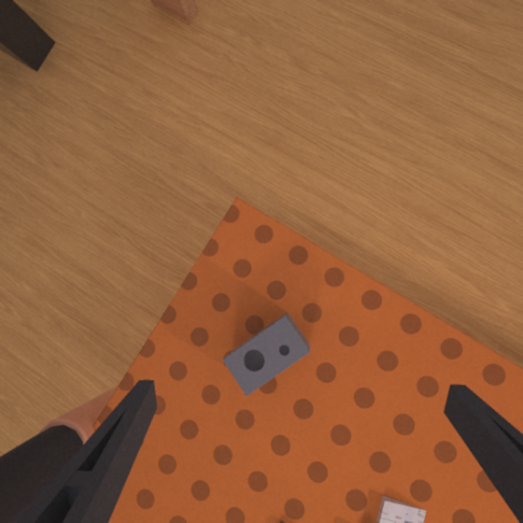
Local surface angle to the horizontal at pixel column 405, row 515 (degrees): 11
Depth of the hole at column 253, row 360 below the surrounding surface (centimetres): 2
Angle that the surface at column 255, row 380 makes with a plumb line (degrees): 90
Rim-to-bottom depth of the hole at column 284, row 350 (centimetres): 1
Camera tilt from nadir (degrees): 9
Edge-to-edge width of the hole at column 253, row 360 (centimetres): 3
